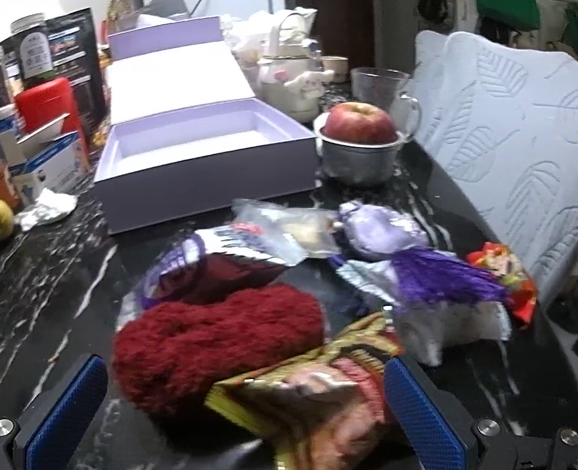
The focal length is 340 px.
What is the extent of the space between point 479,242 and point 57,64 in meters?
0.667

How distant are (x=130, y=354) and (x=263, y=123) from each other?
15.86 inches

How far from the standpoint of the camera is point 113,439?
137 mm

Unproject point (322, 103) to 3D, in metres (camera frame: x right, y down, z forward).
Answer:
(0.077, -0.281, 0.683)

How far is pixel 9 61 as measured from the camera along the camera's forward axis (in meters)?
0.375

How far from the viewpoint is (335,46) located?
3.454 m

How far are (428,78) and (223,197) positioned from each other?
0.872 meters

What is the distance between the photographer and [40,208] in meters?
0.313

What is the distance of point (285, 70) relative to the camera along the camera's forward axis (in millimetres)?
480

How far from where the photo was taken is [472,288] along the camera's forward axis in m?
0.146

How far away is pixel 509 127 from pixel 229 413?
0.529 metres

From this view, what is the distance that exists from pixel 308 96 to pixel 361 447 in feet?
1.618

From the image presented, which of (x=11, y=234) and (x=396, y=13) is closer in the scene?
(x=11, y=234)

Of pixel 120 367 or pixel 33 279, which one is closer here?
pixel 120 367

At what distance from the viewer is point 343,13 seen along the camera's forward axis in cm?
322.2

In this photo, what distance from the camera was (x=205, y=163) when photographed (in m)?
0.299

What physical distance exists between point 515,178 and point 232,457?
0.473m

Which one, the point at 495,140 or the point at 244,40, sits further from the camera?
the point at 244,40

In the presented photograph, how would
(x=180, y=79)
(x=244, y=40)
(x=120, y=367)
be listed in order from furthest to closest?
(x=244, y=40) > (x=180, y=79) > (x=120, y=367)

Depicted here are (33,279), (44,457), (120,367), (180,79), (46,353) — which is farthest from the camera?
(180,79)

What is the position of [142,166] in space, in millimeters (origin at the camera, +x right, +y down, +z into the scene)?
(-200, -98, 428)

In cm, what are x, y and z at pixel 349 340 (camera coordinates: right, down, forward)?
(2.8, 4.7, 14.6)

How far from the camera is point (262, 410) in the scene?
0.125 meters
